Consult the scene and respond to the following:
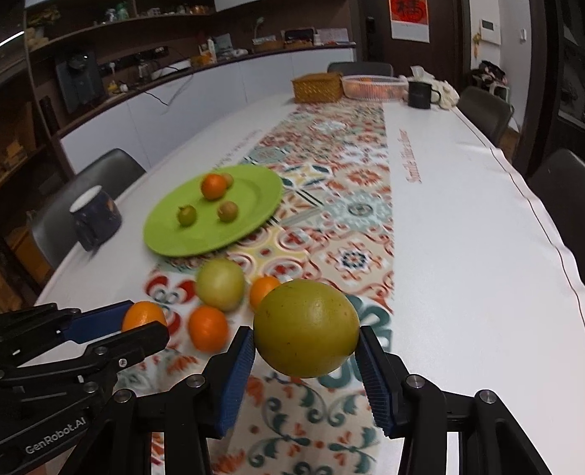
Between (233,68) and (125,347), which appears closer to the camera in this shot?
(125,347)

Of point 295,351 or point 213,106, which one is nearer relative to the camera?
point 295,351

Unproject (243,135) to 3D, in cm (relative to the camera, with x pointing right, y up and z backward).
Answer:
(-13.3, 27.7, -65.2)

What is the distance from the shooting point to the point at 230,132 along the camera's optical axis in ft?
2.297

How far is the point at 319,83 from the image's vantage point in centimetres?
79.5

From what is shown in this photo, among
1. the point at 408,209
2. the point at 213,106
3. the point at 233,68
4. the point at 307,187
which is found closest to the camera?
the point at 408,209

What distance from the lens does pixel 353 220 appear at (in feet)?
1.028

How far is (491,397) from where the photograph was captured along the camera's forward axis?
5.3 cm

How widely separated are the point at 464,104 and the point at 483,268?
0.819 metres

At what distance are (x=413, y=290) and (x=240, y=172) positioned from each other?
32.9 cm

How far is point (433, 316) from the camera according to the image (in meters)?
0.199

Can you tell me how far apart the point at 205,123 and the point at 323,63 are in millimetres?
954

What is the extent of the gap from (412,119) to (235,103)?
1.521 metres

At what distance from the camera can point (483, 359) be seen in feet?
0.513

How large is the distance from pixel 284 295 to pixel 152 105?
1.374m

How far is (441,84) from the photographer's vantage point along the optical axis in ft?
2.422

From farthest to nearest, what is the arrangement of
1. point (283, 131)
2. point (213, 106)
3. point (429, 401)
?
point (213, 106), point (283, 131), point (429, 401)

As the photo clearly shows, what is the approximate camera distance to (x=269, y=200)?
13.42 inches

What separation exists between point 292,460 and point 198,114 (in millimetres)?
1669

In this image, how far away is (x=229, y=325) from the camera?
0.226 metres

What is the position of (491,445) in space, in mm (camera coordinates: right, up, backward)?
(53, -53, -35)

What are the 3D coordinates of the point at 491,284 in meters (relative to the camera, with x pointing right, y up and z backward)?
(0.208, -0.044, -0.209)

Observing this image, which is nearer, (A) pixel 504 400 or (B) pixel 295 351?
(B) pixel 295 351
